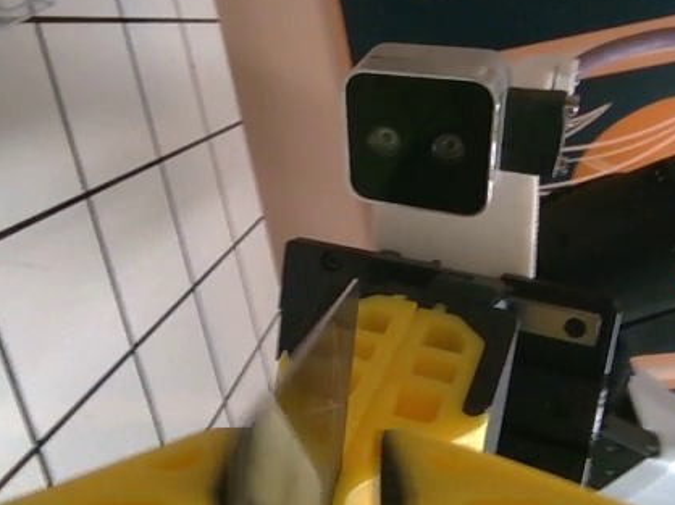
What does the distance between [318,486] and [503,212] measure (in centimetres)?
10.6

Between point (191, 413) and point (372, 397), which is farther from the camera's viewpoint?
point (191, 413)

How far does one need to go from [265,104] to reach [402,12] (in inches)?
6.76

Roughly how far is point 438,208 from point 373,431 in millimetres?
75

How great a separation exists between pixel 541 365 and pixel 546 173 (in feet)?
0.20

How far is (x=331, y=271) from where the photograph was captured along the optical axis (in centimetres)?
20.4

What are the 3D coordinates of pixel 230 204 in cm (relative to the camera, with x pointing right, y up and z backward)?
(-9.8, 4.4, -57.7)

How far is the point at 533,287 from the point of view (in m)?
0.20

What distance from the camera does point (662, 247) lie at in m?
0.24

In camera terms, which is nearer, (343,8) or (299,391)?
(299,391)

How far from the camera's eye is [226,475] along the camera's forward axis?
0.255 ft

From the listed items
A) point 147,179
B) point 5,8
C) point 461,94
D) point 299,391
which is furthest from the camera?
point 147,179

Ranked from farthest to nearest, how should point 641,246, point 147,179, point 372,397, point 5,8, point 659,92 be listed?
point 659,92 → point 147,179 → point 5,8 → point 641,246 → point 372,397

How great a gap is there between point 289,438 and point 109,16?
0.39m

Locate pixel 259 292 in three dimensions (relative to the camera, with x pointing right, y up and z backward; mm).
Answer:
(-77, -39, -625)

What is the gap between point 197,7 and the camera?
56.1cm

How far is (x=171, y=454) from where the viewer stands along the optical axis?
81mm

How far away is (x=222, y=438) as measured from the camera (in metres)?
0.09

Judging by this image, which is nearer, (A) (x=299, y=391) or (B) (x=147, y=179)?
(A) (x=299, y=391)

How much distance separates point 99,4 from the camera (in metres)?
0.40

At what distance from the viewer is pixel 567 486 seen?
7.4 centimetres

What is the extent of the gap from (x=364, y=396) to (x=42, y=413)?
8.82 inches

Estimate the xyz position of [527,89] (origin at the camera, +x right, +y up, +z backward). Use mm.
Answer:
(50, 44, -171)
